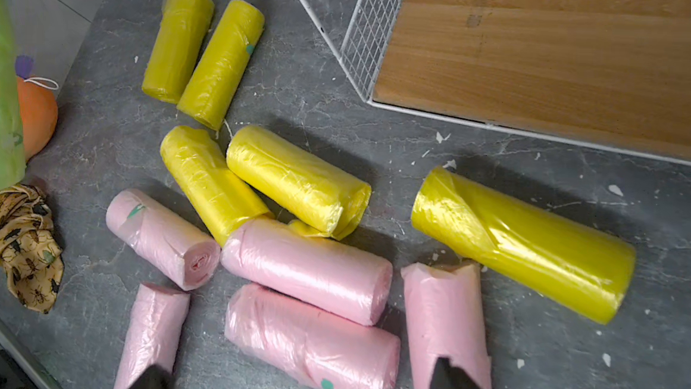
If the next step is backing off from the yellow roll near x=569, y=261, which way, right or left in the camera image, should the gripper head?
left
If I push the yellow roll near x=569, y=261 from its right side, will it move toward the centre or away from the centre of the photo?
toward the centre
